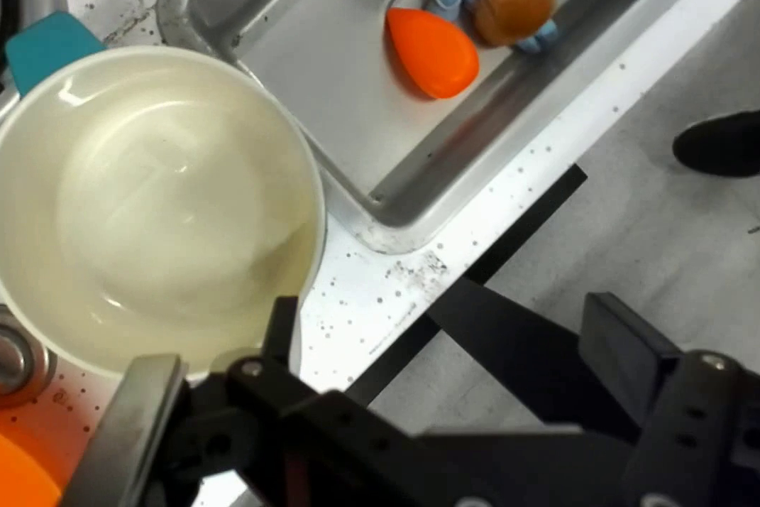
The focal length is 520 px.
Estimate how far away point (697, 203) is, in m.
0.933
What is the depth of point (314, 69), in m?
0.333
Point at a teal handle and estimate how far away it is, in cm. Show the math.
Pixel: (54, 42)
Opposite edges: (11, 69), (84, 27)
Size in the image = √((84 − 11)² + (69 − 27)²) = 84 px
True size ≈ 3.1 cm
Distance from the camera = focal length × true size ÷ size in the image = 520 × 3.1 ÷ 84 = 19.2 cm
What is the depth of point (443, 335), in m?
0.882
